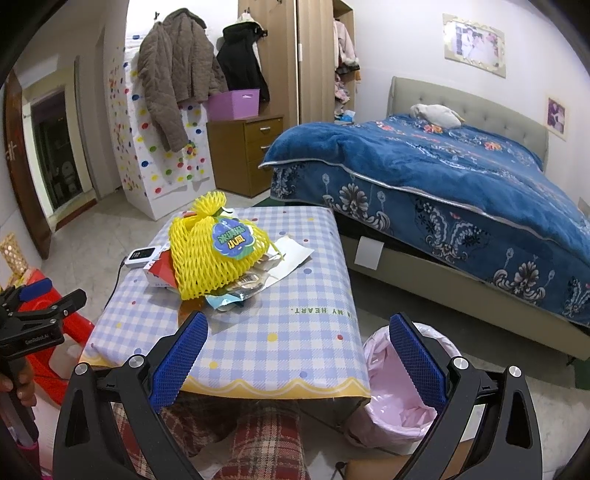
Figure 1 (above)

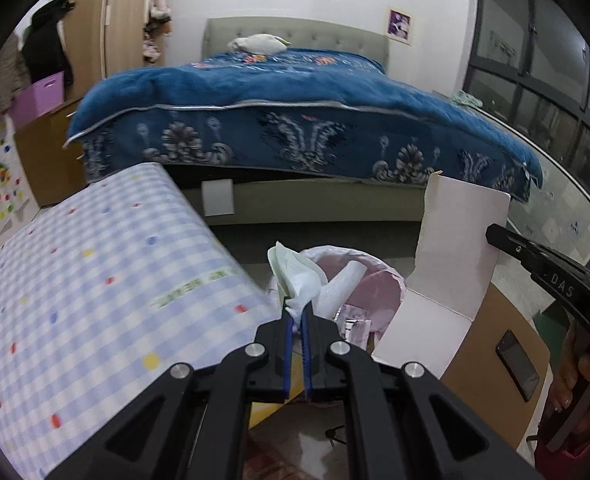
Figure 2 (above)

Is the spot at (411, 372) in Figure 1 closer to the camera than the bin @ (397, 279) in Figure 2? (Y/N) Y
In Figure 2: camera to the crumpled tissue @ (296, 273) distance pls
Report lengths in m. 0.13 metres
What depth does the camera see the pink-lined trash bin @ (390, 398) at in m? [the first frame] 0.45 metres
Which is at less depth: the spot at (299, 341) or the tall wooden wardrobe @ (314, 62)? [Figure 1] The spot at (299, 341)
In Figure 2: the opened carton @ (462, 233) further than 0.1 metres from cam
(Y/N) Y
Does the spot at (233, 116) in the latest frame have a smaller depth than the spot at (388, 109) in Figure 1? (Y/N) Y
